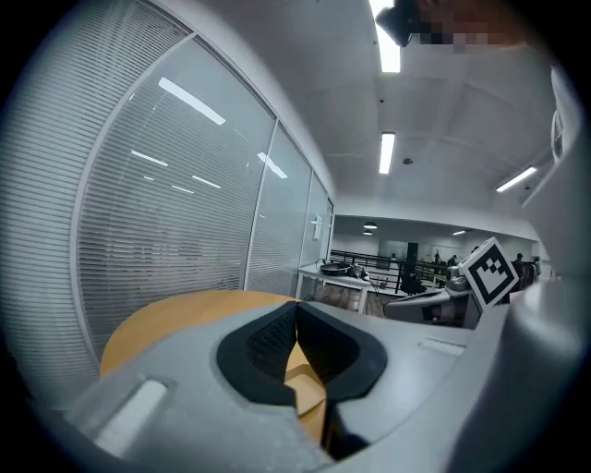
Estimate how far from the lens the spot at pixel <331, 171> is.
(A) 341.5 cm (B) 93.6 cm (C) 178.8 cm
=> (A)
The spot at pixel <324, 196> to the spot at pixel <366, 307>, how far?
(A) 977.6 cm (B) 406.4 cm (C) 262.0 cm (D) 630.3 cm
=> (C)
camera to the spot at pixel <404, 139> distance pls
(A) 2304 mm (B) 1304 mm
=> (A)
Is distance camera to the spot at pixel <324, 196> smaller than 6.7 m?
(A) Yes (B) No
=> (A)
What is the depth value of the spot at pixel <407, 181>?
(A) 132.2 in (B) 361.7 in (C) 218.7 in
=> (A)
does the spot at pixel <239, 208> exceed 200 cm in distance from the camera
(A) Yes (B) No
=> (B)
